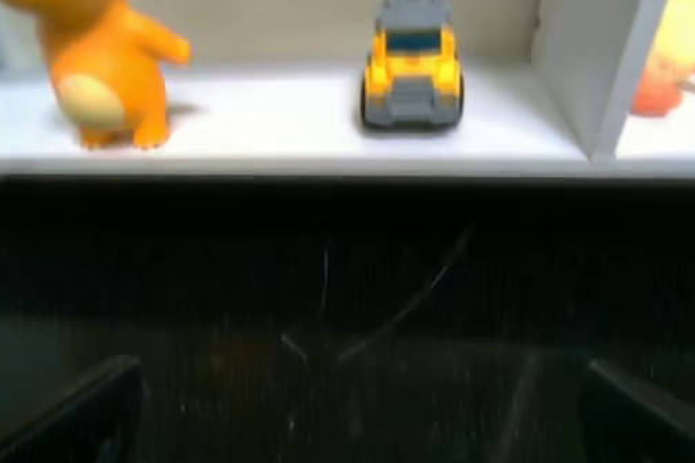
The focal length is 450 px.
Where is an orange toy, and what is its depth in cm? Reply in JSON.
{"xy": [107, 46], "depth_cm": 26.8}
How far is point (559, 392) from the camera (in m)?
0.24
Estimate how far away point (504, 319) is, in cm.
28.8
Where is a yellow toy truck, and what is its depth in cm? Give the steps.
Location: (412, 88)
Opposite edges: (366, 64), (459, 64)
Apparent size = 459 - 366 = 93 px
True size: about 5.7 cm
Distance = focal length * true size / apparent size = 450 * 5.7 / 93 = 27.6 cm
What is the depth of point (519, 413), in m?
0.24
